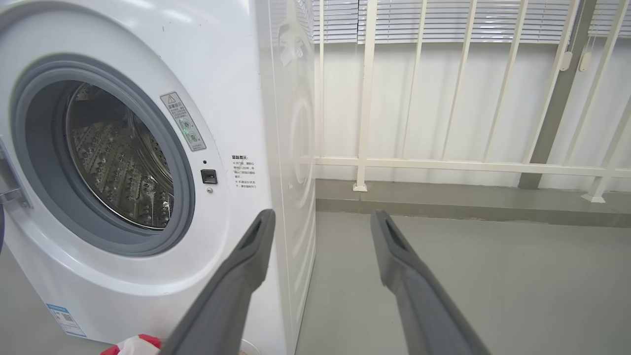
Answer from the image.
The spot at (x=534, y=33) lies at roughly 83.0cm from the camera.
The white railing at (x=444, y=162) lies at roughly 113.6cm from the camera.
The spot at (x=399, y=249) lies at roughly 8.0cm from the camera.
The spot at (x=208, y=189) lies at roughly 36.7cm from the camera.
